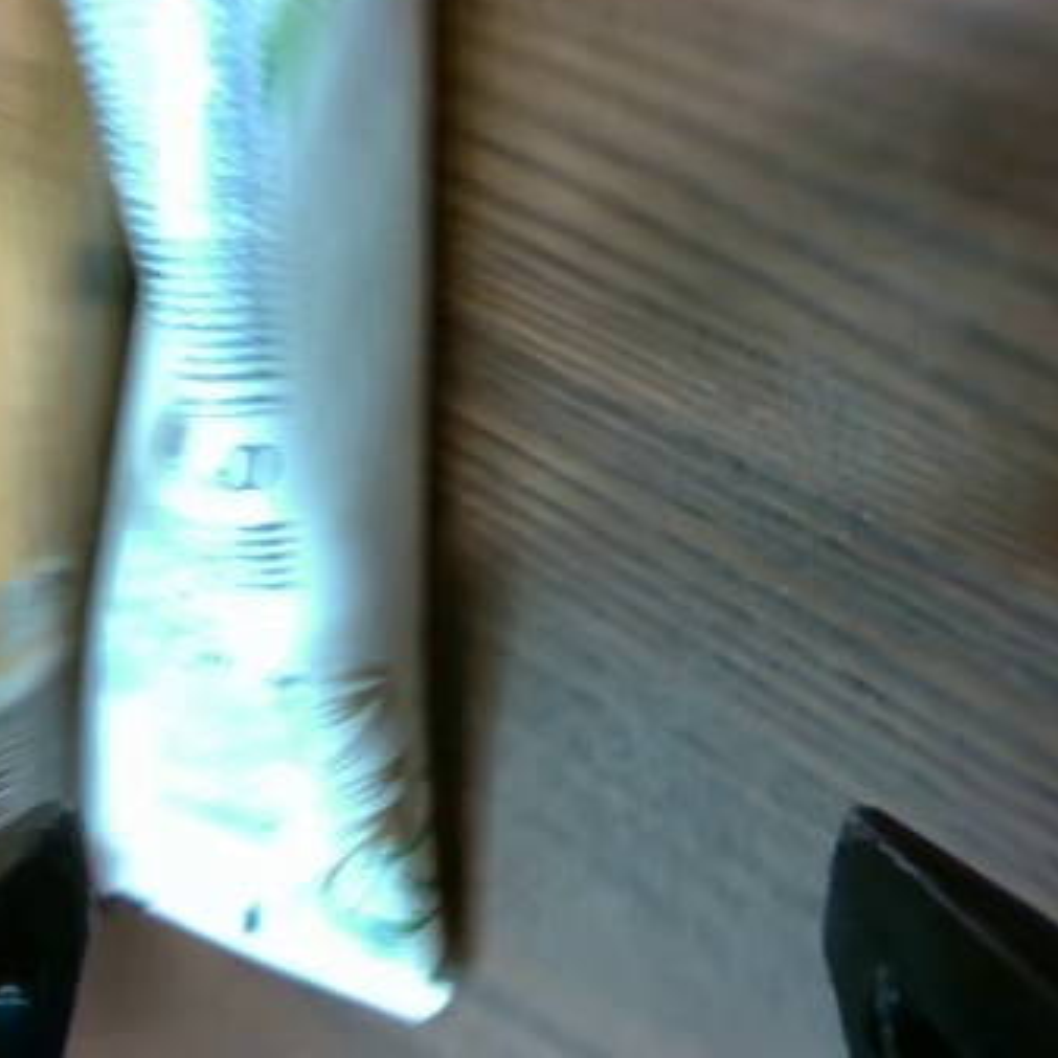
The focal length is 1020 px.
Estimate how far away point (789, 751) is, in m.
0.140
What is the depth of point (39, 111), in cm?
13.2
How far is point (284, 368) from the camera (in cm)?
12.2
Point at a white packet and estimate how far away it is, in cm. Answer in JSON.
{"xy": [249, 26], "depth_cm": 10.9}
